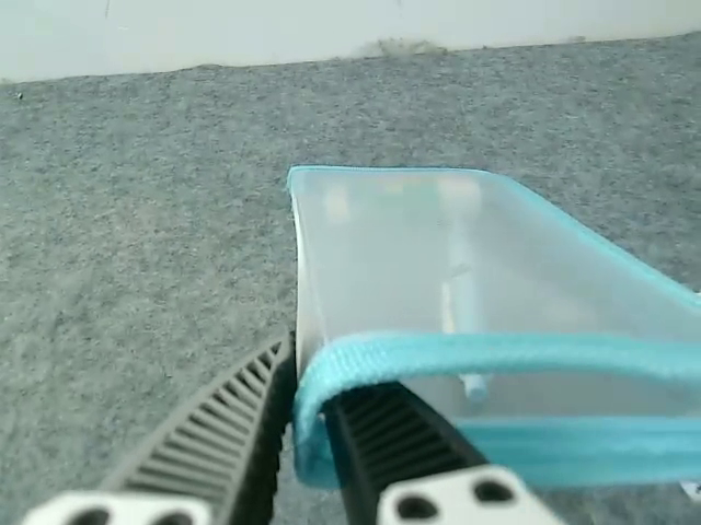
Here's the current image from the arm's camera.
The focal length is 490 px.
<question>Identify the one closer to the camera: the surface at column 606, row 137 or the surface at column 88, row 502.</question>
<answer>the surface at column 88, row 502</answer>
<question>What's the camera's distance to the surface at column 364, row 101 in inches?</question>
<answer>12.6 in</answer>
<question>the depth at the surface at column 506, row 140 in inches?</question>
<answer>11.5 in</answer>
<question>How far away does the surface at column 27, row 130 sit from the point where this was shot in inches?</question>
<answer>12.6 in</answer>
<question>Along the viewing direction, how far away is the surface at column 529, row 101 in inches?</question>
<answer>12.3 in</answer>
